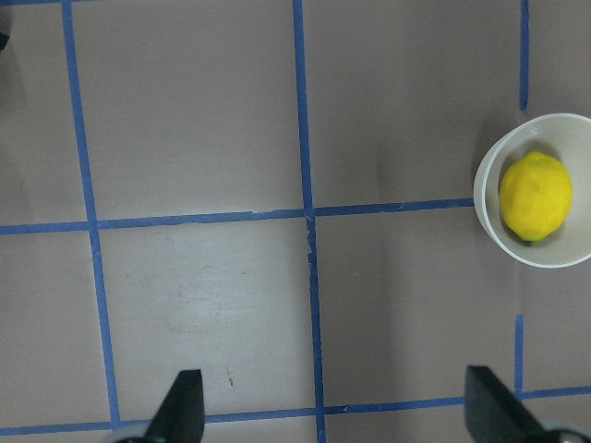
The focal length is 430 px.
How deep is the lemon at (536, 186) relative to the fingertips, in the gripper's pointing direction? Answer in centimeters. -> about 27.5 centimeters
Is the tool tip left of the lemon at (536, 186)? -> yep
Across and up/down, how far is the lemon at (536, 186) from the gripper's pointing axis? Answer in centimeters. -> right: 22.3 centimeters; up: 6.3 centimeters
